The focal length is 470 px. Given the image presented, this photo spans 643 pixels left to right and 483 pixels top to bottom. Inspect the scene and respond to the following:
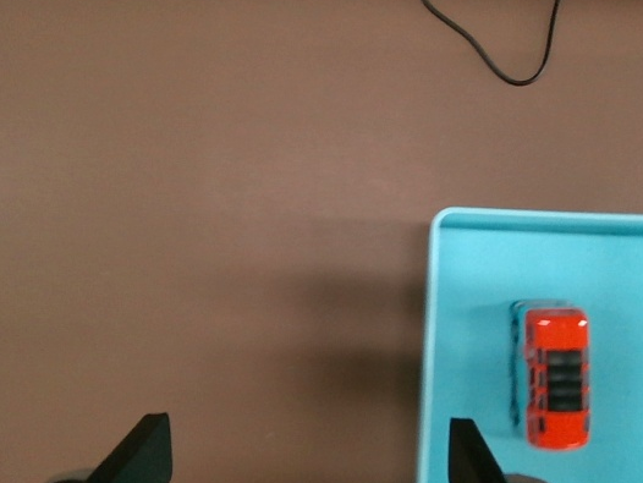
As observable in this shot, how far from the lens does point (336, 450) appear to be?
42.7cm

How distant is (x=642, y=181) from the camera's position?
0.397 meters

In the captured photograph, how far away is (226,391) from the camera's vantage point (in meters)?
0.437

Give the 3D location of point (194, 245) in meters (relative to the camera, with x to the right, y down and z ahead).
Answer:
(-0.115, 0.004, 0.439)

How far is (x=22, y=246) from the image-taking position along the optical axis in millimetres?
456

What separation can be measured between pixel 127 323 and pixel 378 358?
235 millimetres

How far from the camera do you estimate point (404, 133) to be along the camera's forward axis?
419 millimetres

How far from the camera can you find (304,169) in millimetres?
428

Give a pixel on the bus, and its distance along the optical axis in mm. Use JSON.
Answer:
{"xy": [556, 379], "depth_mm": 355}

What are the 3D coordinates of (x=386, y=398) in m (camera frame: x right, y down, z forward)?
(0.060, 0.142, 0.423)

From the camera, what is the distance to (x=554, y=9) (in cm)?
40.5

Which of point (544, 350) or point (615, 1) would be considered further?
point (615, 1)

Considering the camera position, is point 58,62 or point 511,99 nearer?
point 511,99

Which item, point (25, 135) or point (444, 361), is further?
point (25, 135)

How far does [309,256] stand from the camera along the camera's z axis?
428 millimetres

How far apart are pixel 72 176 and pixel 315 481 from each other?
0.361 metres

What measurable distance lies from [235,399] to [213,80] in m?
0.292

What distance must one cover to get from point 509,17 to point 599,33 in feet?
0.259

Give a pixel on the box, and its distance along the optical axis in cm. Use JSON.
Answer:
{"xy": [428, 366], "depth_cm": 34.3}
